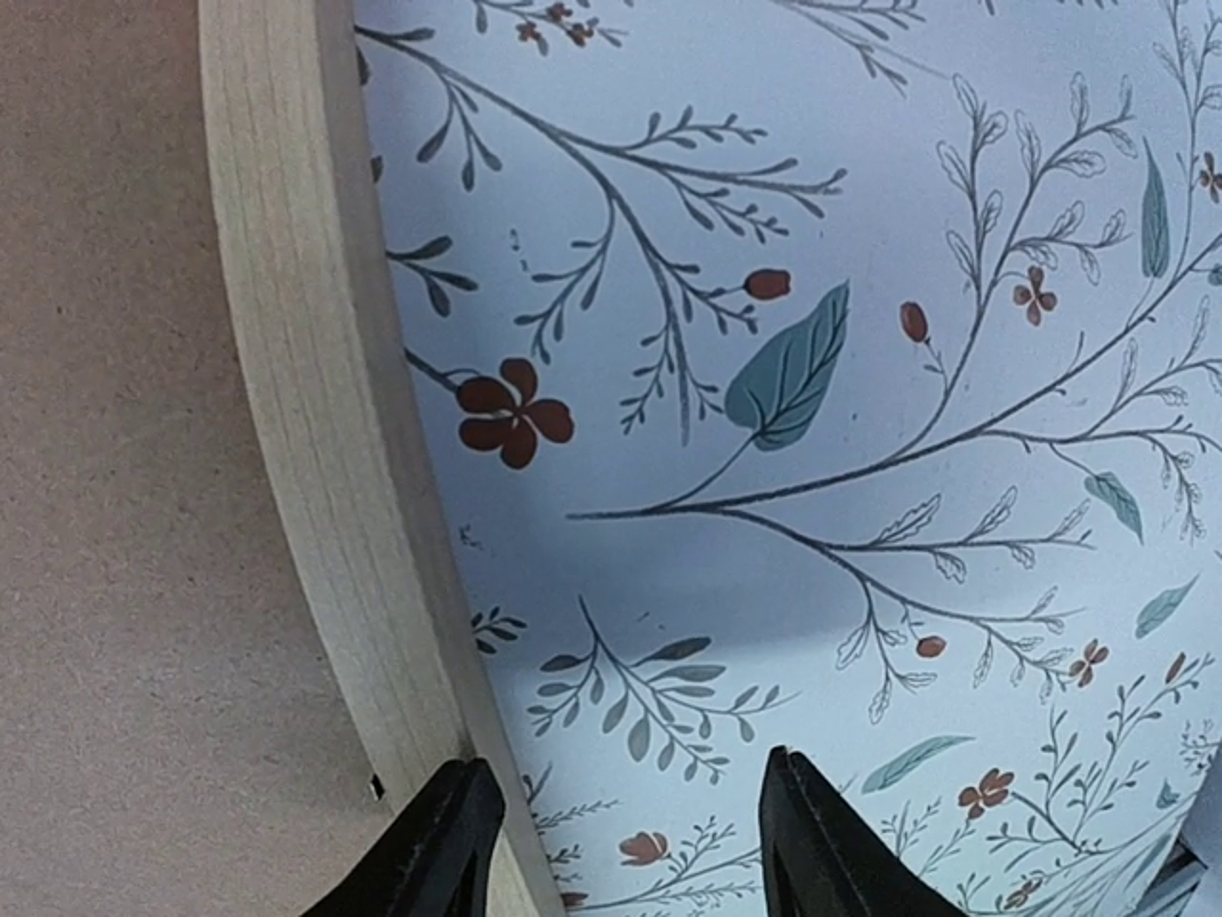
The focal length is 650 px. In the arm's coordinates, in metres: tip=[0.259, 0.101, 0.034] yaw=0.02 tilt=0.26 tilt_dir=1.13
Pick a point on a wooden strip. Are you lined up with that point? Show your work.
Wooden strip: pixel (308, 276)
Spot straight below the gripper: (604, 693)
Error right in the image ≈ -0.040 m
Error up in the image ≈ 0.079 m
Image right, in the arm's axes = (cos(yaw), sin(yaw)) = (cos(0.02), sin(0.02)) = (1.000, 0.020)
Image up, in the arm's axes = (-sin(yaw), cos(yaw)) = (-0.020, 1.000)
Move = error right × image right + error up × image up = -0.040 × (1.000, 0.020) + 0.079 × (-0.020, 1.000) = (-0.042, 0.078) m
New position = tip + move = (0.259, 0.101) + (-0.042, 0.078) = (0.217, 0.179) m
Length of the move = √((-0.042)² + 0.078²) = 0.089 m
Lined up (within 0.02 m)? 0.089 ≥ 0.02, so no
